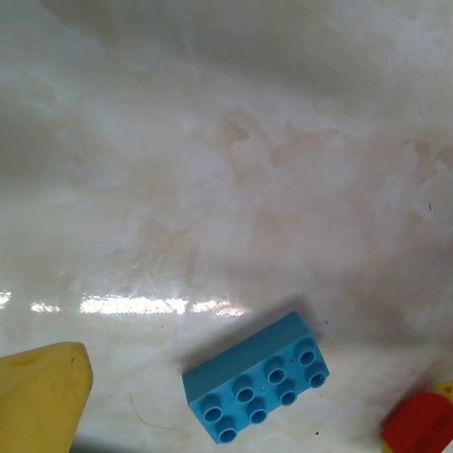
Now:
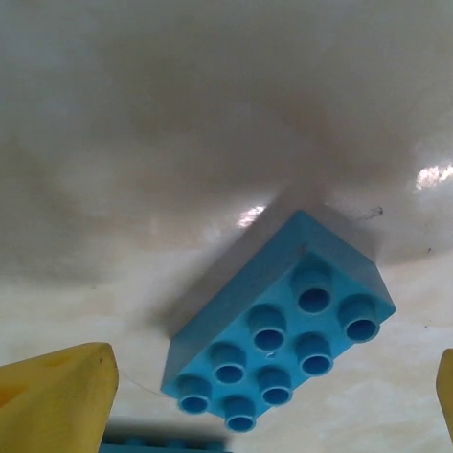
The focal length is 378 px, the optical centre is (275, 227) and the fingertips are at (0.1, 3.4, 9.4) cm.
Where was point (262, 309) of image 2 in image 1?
[274, 359]
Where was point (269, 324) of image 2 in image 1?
[280, 367]
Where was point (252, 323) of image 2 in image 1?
[268, 365]
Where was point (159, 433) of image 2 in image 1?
out of view
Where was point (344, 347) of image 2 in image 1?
[304, 388]
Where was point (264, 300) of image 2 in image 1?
[279, 354]
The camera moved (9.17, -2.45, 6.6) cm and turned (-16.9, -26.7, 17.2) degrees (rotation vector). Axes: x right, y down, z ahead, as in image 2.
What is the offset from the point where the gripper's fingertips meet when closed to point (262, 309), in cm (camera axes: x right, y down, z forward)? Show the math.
In image 1: (274, 359)
Lens distortion: small
Corrected for the turn = (274, 359) rotated by (16.9, 26.7, -17.2) degrees = (484, 217)
Shift in x = 484 − 262 = 222 px
Pixels from centre = 484 − 275 = 209 px
Depth = (focal length × move right − pixels from centre × move ahead) / shift = (378 × 9.17 − 209 × 6.6) / 222 = (3466.26 − 1379.4) / 222 = 2086.86 / 222 = 9.4 cm
Right of the camera = (x − centre x) × depth / focal length = (262 − 275) × 9.4 / 378 = -0.3 cm
Down from the camera = (y − centre y) × depth / focal length = (309 − 227) × 9.4 / 378 = 2.0 cm
From the fingertips = (right, down, depth) − fingertips = (-0.3, 2.0, 9.4) − (0.1, 3.4, 9.4) = (-0.4, -1.4, 0.0) cm
Is that point where the fingertips would close? maybe
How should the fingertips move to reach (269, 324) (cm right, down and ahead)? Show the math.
In image 1: (280, 367)
Lens distortion: small
Corrected for the turn = (280, 367) rotated by (16.9, 26.7, -17.2) degrees = (493, 224)
Shift in x = 493 − 269 = 224 px
Pixels from centre = 493 − 275 = 218 px
Depth = (focal length × move right − pixels from centre × move ahead) / shift = (378 × 9.17 − 218 × 6.6) / 224 = (3466.26 − 1438.8) / 224 = 2027.46 / 224 = 9.1 cm
Right of the camera = (x − centre x) × depth / focal length = (269 − 275) × 9.1 / 378 = -0.1 cm
Down from the camera = (y − centre y) × depth / focal length = (324 − 227) × 9.1 / 378 = 2.3 cm
From the fingertips = (right, down, depth) − fingertips = (-0.1, 2.3, 9.1) − (0.1, 3.4, 9.4) = (-0.2, -1.1, -0.3) cm
Is that point where the fingertips would close? maybe
